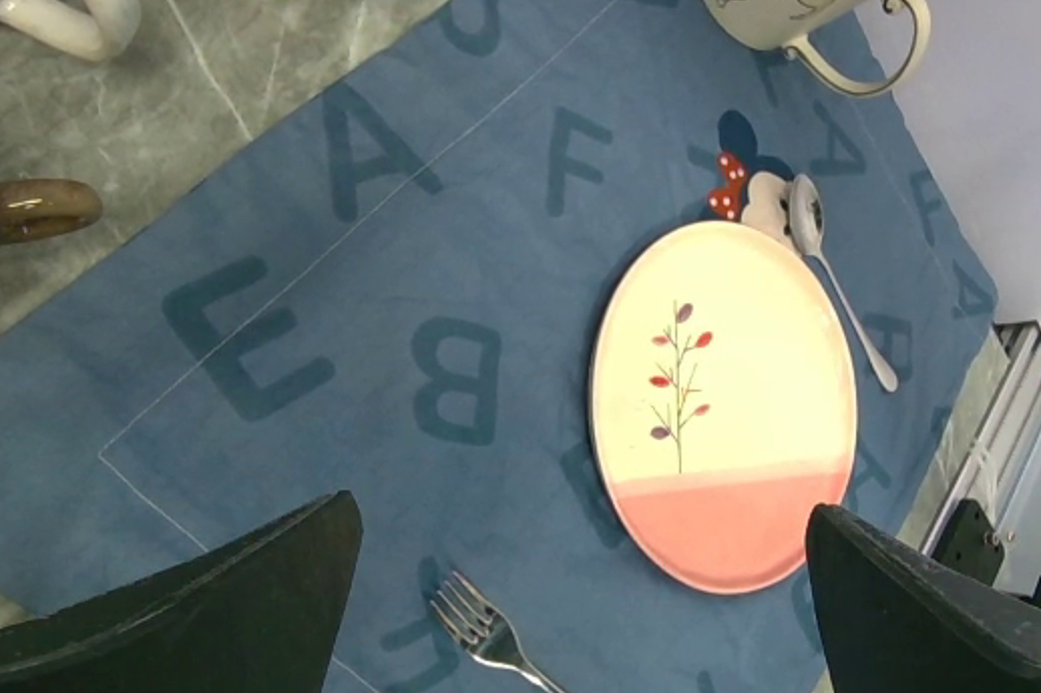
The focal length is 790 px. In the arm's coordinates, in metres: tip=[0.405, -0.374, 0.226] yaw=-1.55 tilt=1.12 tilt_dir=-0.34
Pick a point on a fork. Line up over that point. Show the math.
Fork: at (477, 625)
Spot straight below the gripper: (292, 515)
Offset right in the image ~ 0.083 m
Offset up in the image ~ -0.048 m
Image right, in the arm's axes = (cos(yaw), sin(yaw)) = (cos(-1.55), sin(-1.55)) = (0.021, -1.000)
Image up, in the arm's axes = (-sin(yaw), cos(yaw)) = (1.000, 0.021)
Move = offset right * image right + offset up * image up = 0.083 * (0.021, -1.000) + (-0.048) * (1.000, 0.021) = (-0.046, -0.084) m
Goal = tip + move = (0.405, -0.374) + (-0.046, -0.084) = (0.359, -0.458) m
Length of the move = sqrt((-0.046)**2 + (-0.084)**2) = 0.096 m
Lined up before the move (within 0.02 m)? 0.096 >= 0.02, so no
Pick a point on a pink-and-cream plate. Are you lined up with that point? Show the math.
Pink-and-cream plate: at (722, 370)
Spot straight below the gripper: (292, 515)
Offset right in the image ~ 0.228 m
Offset up in the image ~ 0.085 m
Image right, in the arm's axes = (cos(yaw), sin(yaw)) = (cos(-1.55), sin(-1.55)) = (0.021, -1.000)
Image up, in the arm's axes = (-sin(yaw), cos(yaw)) = (1.000, 0.021)
Move = offset right * image right + offset up * image up = 0.228 * (0.021, -1.000) + 0.085 * (1.000, 0.021) = (0.090, -0.226) m
Goal = tip + move = (0.405, -0.374) + (0.090, -0.226) = (0.495, -0.600) m
Length of the move = sqrt(0.090**2 + (-0.226)**2) = 0.243 m
Lined up (within 0.02 m)? 0.243 >= 0.02, so no
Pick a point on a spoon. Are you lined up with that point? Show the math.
Spoon: at (802, 207)
Spot straight below the gripper: (292, 515)
Offset right in the image ~ 0.288 m
Offset up in the image ~ 0.194 m
Image right, in the arm's axes = (cos(yaw), sin(yaw)) = (cos(-1.55), sin(-1.55)) = (0.021, -1.000)
Image up, in the arm's axes = (-sin(yaw), cos(yaw)) = (1.000, 0.021)
Move = offset right * image right + offset up * image up = 0.288 * (0.021, -1.000) + 0.194 * (1.000, 0.021) = (0.200, -0.284) m
Goal = tip + move = (0.405, -0.374) + (0.200, -0.284) = (0.605, -0.658) m
Length of the move = sqrt(0.200**2 + (-0.284)**2) = 0.347 m
Lined up (within 0.02 m)? 0.347 >= 0.02, so no
